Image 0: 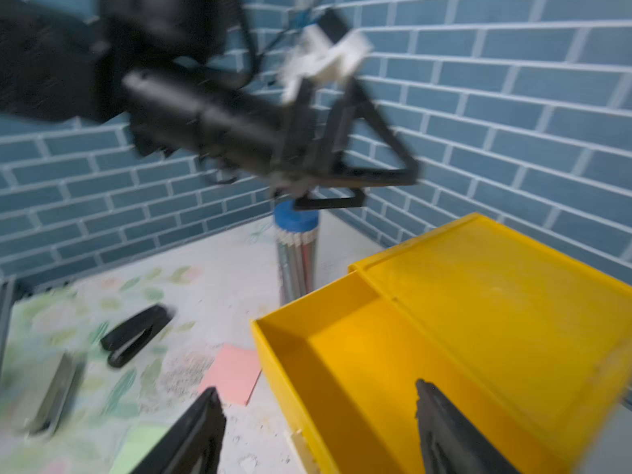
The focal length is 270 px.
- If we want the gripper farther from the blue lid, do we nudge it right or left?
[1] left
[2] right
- [2] right
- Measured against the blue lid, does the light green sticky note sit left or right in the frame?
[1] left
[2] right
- [1] left
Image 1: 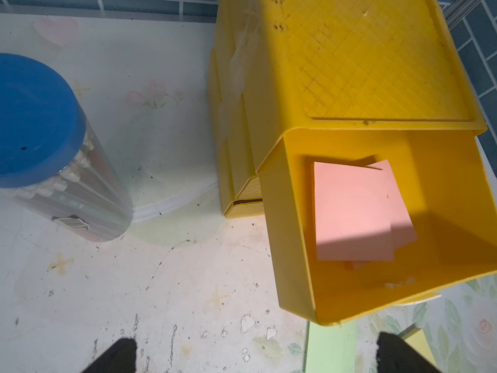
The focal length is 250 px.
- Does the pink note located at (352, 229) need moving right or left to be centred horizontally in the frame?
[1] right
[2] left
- [2] left
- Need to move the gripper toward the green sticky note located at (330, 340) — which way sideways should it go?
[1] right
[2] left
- [1] right
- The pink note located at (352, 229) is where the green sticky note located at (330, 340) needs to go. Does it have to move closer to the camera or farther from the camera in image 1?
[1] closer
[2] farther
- [1] closer
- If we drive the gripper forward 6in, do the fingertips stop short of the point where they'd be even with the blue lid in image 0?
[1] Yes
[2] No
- [1] Yes
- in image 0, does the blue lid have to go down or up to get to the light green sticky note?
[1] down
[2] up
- [1] down
